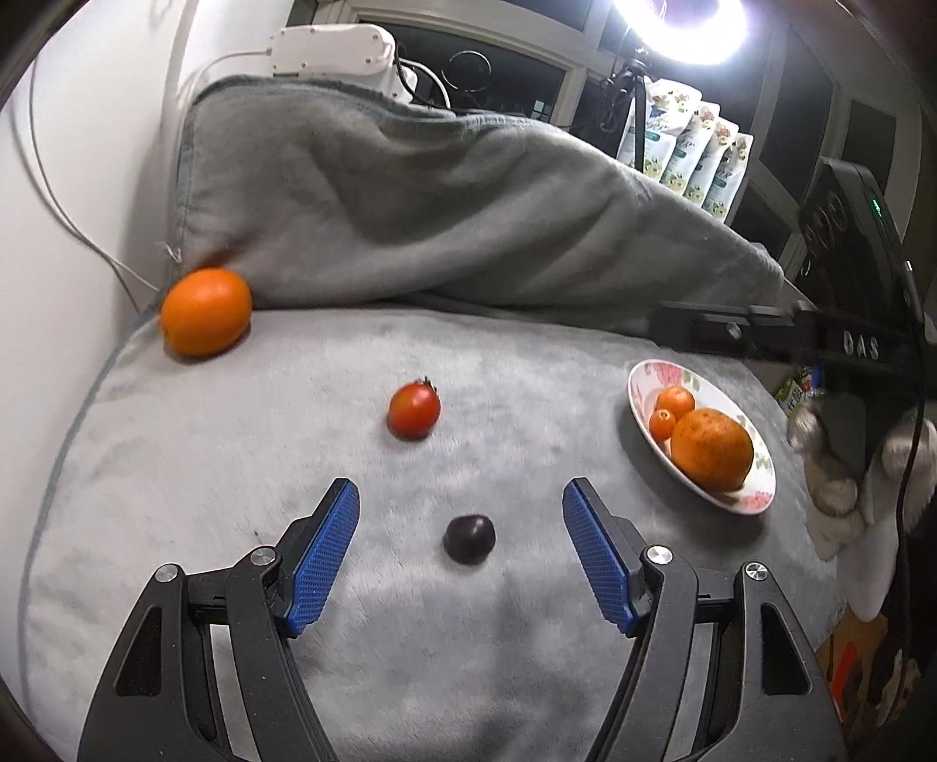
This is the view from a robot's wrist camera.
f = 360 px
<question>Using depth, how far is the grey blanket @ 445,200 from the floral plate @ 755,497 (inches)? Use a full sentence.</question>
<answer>The estimated distance from the floral plate @ 755,497 to the grey blanket @ 445,200 is 14.4 inches.</answer>
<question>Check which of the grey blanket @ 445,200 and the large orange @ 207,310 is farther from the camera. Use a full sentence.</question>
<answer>Between the grey blanket @ 445,200 and the large orange @ 207,310, the one lying at greater depth is the grey blanket.</answer>
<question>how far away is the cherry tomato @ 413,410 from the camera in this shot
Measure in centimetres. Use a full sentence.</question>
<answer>From the lens, the cherry tomato @ 413,410 is about 21.0 centimetres away.</answer>
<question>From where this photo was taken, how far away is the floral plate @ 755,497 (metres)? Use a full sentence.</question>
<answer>The estimated depth of the floral plate @ 755,497 from the camera is 0.215 metres.</answer>
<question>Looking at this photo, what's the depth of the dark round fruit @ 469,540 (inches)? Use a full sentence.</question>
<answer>The distance between the lens and the dark round fruit @ 469,540 is 6.3 inches.</answer>
